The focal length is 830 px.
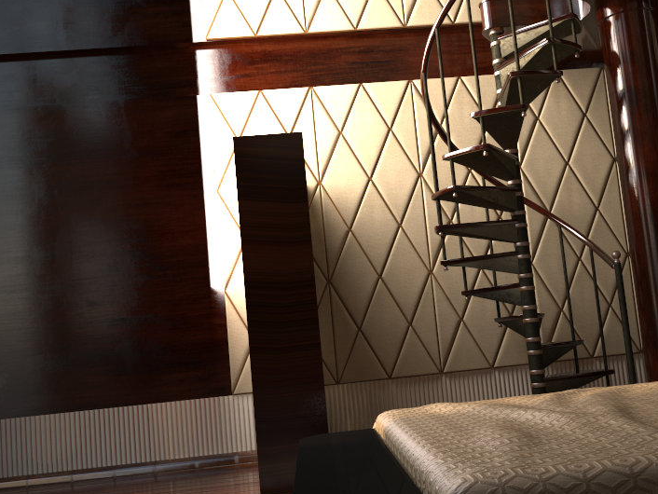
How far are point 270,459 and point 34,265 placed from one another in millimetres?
2096

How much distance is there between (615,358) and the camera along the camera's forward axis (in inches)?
190

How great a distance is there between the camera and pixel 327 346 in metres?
4.78

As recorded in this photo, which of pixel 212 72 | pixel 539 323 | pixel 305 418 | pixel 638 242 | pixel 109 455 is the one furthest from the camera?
pixel 212 72

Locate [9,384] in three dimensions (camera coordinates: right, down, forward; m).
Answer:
(-1.77, 0.77, 4.75)

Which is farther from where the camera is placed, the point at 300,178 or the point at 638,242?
the point at 638,242

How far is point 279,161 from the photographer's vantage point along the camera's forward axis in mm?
3660

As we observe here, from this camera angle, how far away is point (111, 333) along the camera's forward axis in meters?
4.79

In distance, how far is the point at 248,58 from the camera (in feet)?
16.6

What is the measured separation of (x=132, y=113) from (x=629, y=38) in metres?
2.82

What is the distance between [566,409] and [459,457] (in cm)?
64

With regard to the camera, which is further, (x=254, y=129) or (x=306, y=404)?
(x=254, y=129)

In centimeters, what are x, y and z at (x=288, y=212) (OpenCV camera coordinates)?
(-18, -15, 363)

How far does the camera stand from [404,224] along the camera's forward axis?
4.88 m

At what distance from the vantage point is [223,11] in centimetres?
500

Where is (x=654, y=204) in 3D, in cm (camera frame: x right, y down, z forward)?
(160, -21, 396)

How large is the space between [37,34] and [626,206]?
3506 mm

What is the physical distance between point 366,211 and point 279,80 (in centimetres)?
98

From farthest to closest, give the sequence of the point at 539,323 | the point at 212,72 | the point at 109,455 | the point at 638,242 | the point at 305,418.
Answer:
the point at 212,72, the point at 109,455, the point at 539,323, the point at 638,242, the point at 305,418

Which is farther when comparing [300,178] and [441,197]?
[441,197]

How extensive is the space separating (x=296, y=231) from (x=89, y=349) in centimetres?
179

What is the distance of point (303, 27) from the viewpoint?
501 cm

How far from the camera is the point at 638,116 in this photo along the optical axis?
4023mm
